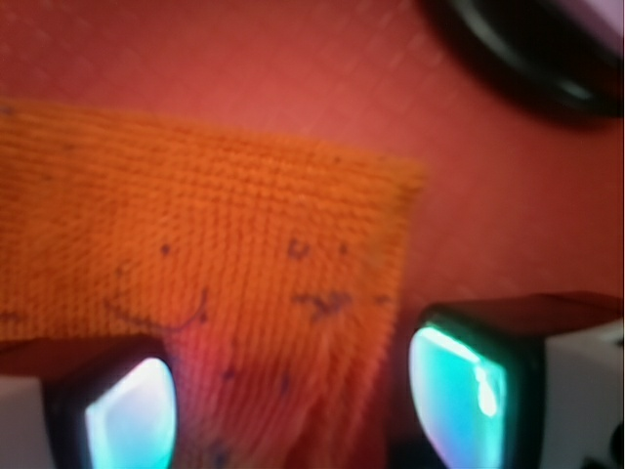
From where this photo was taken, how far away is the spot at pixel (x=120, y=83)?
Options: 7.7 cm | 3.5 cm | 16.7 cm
7.7 cm
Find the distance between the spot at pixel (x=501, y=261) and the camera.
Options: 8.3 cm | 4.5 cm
8.3 cm
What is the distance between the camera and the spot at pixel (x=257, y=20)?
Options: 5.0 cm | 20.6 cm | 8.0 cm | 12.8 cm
8.0 cm
